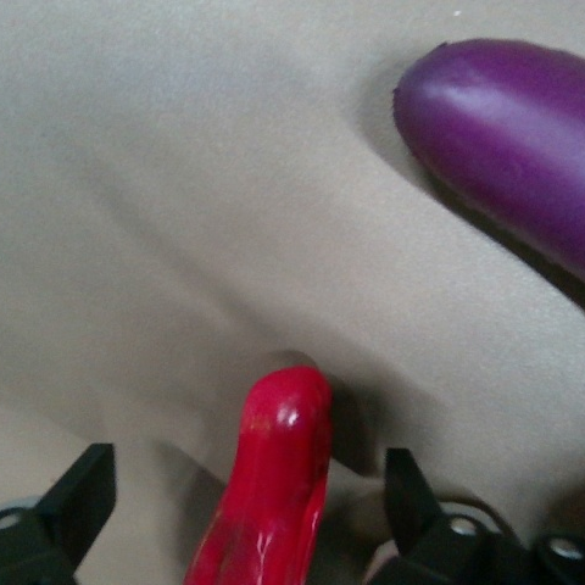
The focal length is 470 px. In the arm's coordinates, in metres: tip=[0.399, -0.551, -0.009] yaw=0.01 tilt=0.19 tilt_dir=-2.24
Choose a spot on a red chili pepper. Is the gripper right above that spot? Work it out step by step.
Red chili pepper: at (258, 541)
Spot straight below the gripper: (250, 476)
Offset right in the picture ≈ 0.009 m
Offset up in the picture ≈ 0.004 m
Picture right, in the arm's axes = (cos(yaw), sin(yaw)) = (cos(0.01), sin(0.01)) = (1.000, 0.010)
Picture up, in the arm's axes = (-sin(yaw), cos(yaw)) = (-0.010, 1.000)
Move = offset right * picture right + offset up * picture up = 0.009 * (1.000, 0.010) + 0.004 * (-0.010, 1.000) = (0.009, 0.004) m
Target = tip + move = (0.399, -0.551) + (0.009, 0.004) = (0.408, -0.547) m
Length of the move = sqrt(0.009^2 + 0.004^2) = 0.010 m
Lined up (within 0.02 m)? 0.010 < 0.02, so yes
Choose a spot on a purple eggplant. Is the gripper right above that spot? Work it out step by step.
Purple eggplant: at (546, 139)
Spot straight below the gripper: (250, 476)
Offset right in the picture ≈ 0.071 m
Offset up in the picture ≈ 0.107 m
Picture right, in the arm's axes = (cos(yaw), sin(yaw)) = (cos(0.01), sin(0.01)) = (1.000, 0.010)
Picture up, in the arm's axes = (-sin(yaw), cos(yaw)) = (-0.010, 1.000)
Move = offset right * picture right + offset up * picture up = 0.071 * (1.000, 0.010) + 0.107 * (-0.010, 1.000) = (0.070, 0.108) m
Target = tip + move = (0.399, -0.551) + (0.070, 0.108) = (0.469, -0.443) m
Length of the move = sqrt(0.070^2 + 0.108^2) = 0.129 m
Lined up (within 0.02 m)? 0.129 >= 0.02, so no
